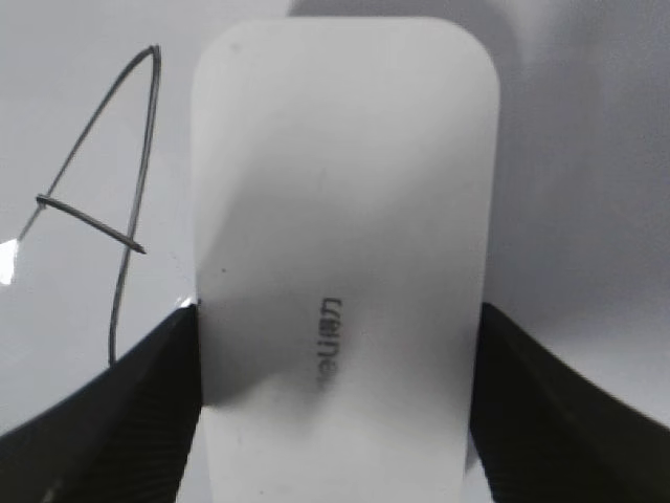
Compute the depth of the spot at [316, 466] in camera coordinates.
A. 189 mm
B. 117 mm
B. 117 mm
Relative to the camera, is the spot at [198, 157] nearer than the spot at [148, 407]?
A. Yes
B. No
B. No
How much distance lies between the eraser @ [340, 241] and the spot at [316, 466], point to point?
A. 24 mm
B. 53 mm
B. 53 mm
